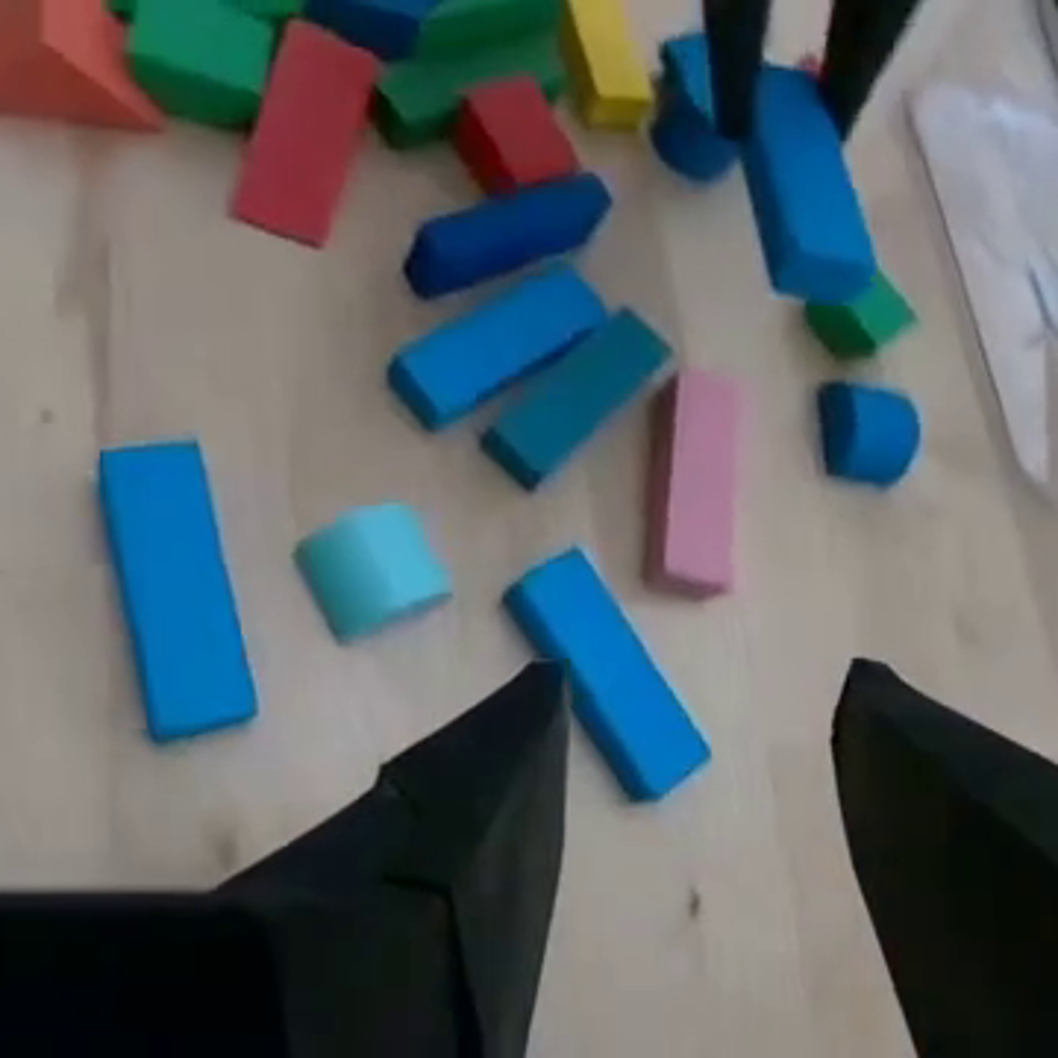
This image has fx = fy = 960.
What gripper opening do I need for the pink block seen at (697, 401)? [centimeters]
2.8cm.
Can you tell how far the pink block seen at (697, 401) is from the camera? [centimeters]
32.8cm.
